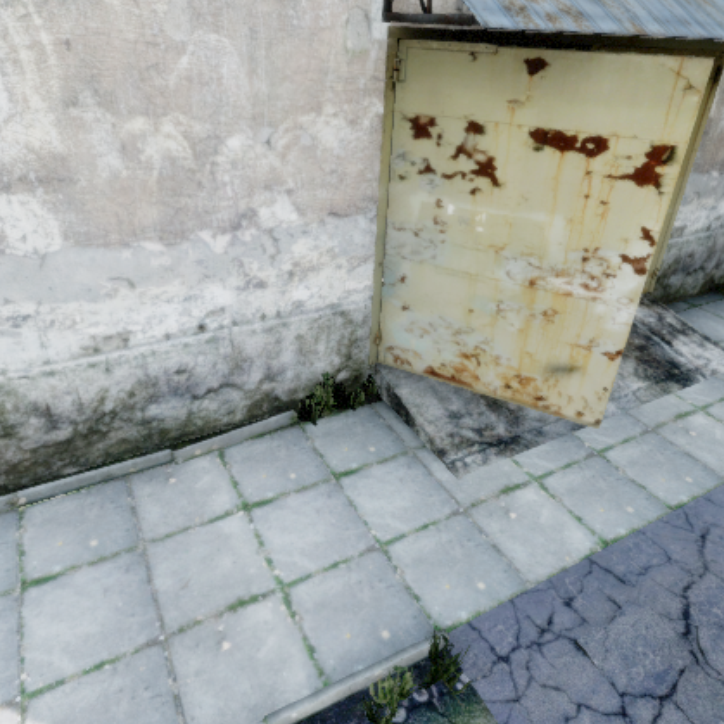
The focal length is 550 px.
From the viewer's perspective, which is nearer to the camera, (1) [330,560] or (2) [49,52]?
(2) [49,52]

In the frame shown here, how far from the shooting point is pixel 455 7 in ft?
17.9

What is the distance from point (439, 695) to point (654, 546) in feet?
8.82

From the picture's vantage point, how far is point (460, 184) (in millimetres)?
5754

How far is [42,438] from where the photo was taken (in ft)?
18.8

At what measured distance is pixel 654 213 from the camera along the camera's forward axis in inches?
200

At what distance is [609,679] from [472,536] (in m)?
1.57

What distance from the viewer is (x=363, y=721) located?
13.7ft

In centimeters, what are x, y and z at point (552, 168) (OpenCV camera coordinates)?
(186, -191, 528)

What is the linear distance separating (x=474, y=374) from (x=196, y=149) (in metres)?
4.03

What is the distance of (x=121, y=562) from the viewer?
204 inches

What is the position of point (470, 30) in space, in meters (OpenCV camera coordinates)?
(1.16, -3.55, 5.64)

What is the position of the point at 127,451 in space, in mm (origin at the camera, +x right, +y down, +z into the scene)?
(-2631, 979, 6281)

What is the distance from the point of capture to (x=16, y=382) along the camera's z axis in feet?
17.4

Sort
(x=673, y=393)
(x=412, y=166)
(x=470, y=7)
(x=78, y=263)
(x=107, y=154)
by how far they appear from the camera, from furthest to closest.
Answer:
1. (x=673, y=393)
2. (x=412, y=166)
3. (x=78, y=263)
4. (x=107, y=154)
5. (x=470, y=7)

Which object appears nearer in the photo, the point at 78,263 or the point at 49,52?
the point at 49,52

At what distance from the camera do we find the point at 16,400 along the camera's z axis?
5387mm

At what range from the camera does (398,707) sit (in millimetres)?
4270

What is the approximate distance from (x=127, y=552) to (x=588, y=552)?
4.37 meters

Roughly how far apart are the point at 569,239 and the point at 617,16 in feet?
6.65

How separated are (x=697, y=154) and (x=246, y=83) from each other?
7.41 meters

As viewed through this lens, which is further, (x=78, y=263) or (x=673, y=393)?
(x=673, y=393)

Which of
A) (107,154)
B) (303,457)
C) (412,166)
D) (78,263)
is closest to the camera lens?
(107,154)
